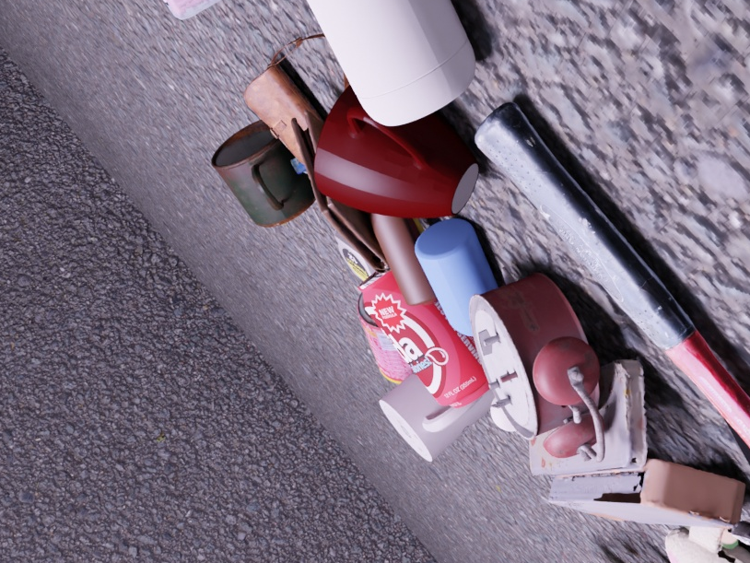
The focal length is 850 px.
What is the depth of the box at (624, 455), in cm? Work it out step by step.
Edge pixels: (608, 370), (739, 520)
Actual span: about 15.3 cm
Apparent span = sqrt((739 - 608)^2 + (520 - 370)^2) = 199 px
Distance = focal length * actual span / apparent span = 850 * 15.3 / 199 = 65.4 cm
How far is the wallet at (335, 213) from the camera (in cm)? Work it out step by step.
Edge pixels: (297, 101), (373, 272)
Actual span: about 15.4 cm
Apparent span = sqrt((373 - 297)^2 + (272 - 101)^2) = 187 px
Distance = focal length * actual span / apparent span = 850 * 15.4 / 187 = 70.0 cm
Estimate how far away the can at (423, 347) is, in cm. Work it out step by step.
Edge pixels: (369, 277), (478, 398)
Actual span: about 14.8 cm
Apparent span = sqrt((478 - 369)^2 + (398 - 277)^2) = 163 px
Distance = focal length * actual span / apparent span = 850 * 14.8 / 163 = 77.2 cm
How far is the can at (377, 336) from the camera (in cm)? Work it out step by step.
Edge pixels: (357, 304), (406, 377)
Actual span: about 9.5 cm
Apparent span = sqrt((406 - 357)^2 + (377 - 304)^2) = 88 px
Distance = focal length * actual span / apparent span = 850 * 9.5 / 88 = 91.8 cm
